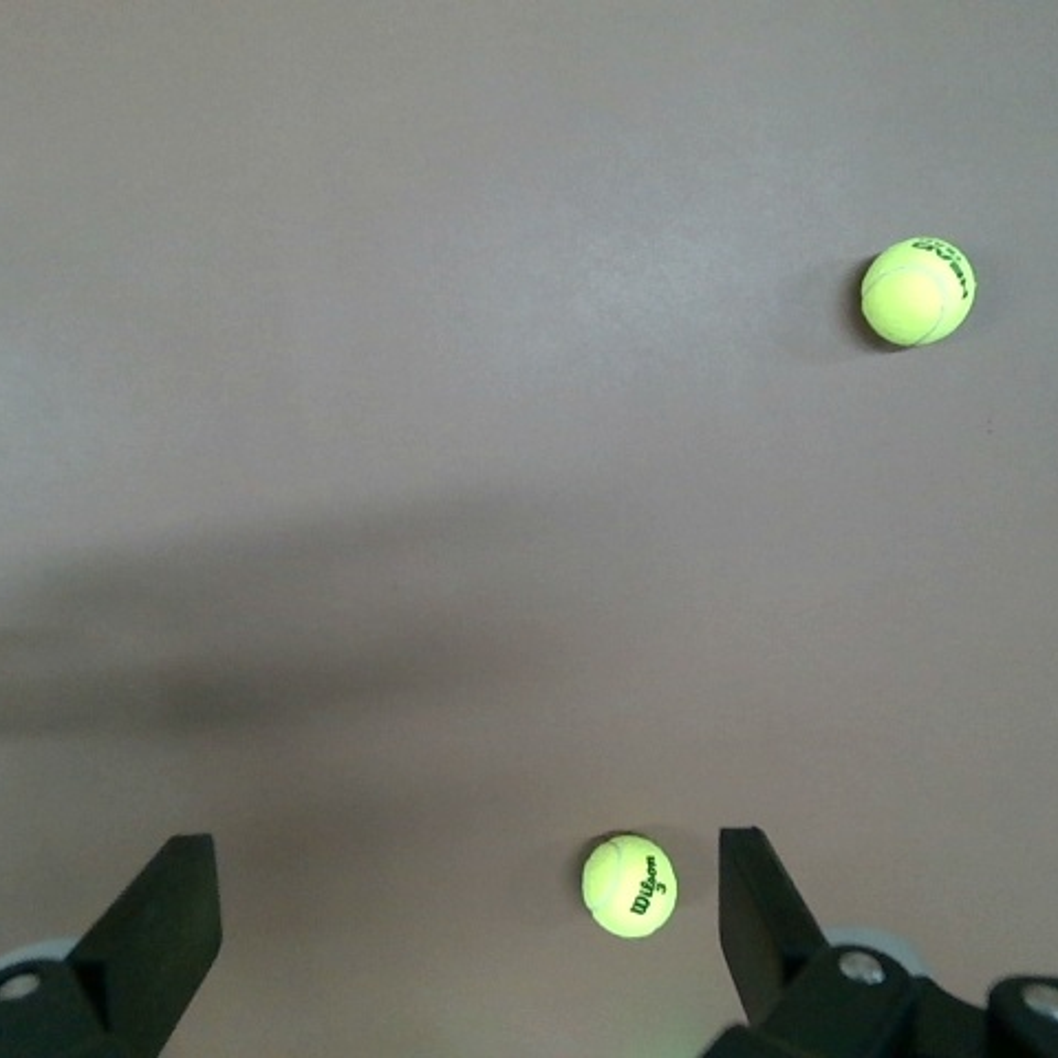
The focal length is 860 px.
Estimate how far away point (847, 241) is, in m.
0.571
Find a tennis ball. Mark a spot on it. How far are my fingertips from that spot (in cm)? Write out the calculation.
Where the fingertips would meet: at (469, 842), depth ≈ 16.4 cm
Tennis ball: at (920, 285), depth ≈ 52.0 cm
Forward = object depth - fingertip depth = 52.0 - 16.4 = 35.6 cm
Right of the fingertips ≈ 25.3 cm
Down from the fingertips ≈ -21.1 cm
Straight-line distance = √(forward² + right² + down²) = √(35.6² + 25.3² + (-21.1)²) = 48.5 cm
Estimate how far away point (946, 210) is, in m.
0.567
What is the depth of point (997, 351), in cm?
58.3
